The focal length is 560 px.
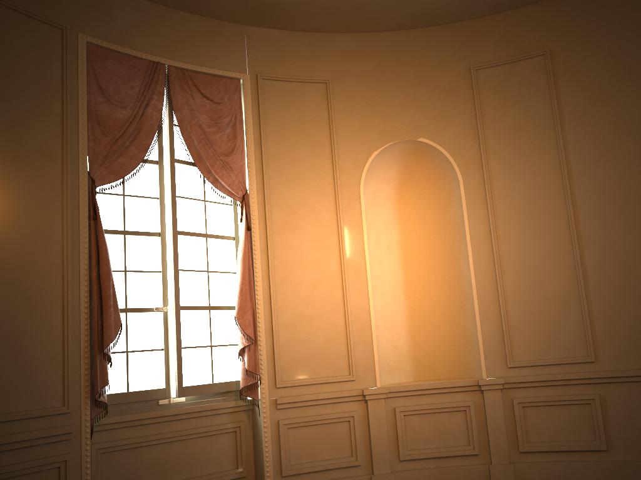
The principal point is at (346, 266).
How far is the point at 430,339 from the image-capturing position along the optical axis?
5380 millimetres

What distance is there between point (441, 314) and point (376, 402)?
1.13 meters

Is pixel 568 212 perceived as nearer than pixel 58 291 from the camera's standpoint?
No

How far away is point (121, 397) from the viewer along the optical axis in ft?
13.7

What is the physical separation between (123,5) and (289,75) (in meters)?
1.48

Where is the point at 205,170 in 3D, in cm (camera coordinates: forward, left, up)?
(471, 119, 80)

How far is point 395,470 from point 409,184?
271cm

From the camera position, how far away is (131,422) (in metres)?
4.19

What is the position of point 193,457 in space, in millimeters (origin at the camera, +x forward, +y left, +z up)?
(4437, 1218, -1539)

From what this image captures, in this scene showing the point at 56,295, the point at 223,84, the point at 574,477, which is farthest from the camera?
the point at 223,84

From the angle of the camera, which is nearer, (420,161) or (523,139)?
(523,139)

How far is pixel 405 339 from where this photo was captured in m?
5.37

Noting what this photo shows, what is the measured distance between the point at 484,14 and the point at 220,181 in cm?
296

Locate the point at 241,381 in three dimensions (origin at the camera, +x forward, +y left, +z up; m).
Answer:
(4.59, 0.87, -0.96)

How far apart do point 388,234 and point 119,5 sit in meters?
3.05

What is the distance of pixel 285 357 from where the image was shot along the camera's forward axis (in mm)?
4713

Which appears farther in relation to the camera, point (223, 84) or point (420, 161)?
point (420, 161)

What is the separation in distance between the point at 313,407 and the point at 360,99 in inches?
113

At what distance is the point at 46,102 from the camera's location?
3929 millimetres

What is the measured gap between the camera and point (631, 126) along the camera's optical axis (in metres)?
4.65

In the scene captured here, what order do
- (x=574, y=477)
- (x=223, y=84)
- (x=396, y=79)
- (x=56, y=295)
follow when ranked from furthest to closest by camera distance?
(x=396, y=79) → (x=223, y=84) → (x=574, y=477) → (x=56, y=295)

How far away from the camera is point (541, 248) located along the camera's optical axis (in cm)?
487

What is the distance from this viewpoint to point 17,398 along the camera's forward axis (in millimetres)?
3484
